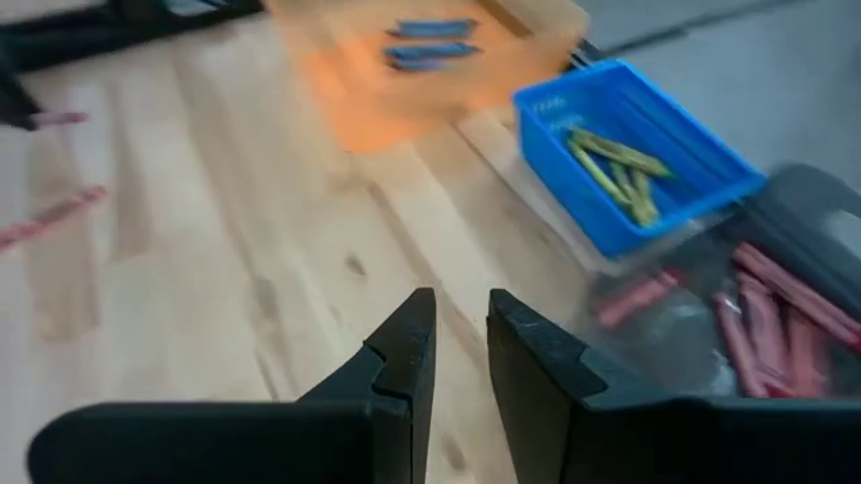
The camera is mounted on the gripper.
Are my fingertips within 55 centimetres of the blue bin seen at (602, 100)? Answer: yes
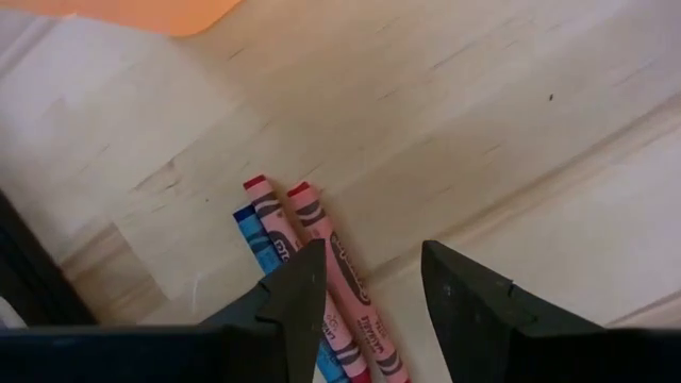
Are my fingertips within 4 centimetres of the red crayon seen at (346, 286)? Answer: yes
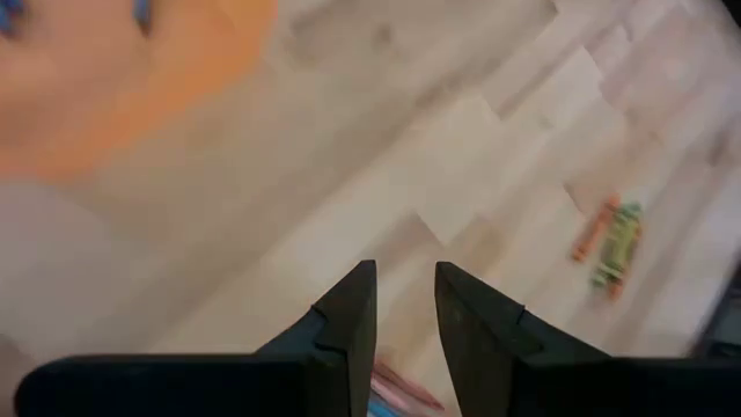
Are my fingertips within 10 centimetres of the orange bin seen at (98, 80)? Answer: no
